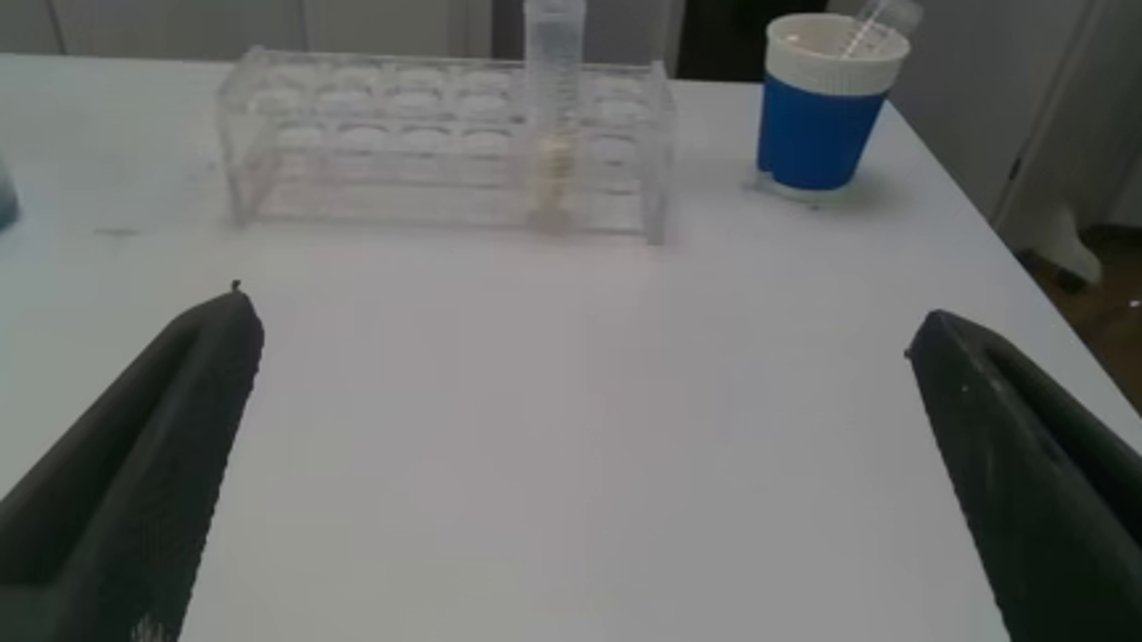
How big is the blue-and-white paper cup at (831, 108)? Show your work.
Actual size ≈ 10.1 cm
Endpoints: (825, 189), (839, 18)
Size in pixels = √((839 − 825)² + (189 − 18)²) = 172 px
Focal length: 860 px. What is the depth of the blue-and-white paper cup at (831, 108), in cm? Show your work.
Depth = focal length × actual size / size in pixels = 860 × 10.1 / 172 = 50.5 cm
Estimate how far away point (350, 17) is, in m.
1.26
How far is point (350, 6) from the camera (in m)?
1.25
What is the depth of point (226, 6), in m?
1.35
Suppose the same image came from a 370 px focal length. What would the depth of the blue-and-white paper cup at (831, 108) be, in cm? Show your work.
Depth = focal length × actual size / size in pixels = 370 × 10.1 / 172 = 21.7 cm
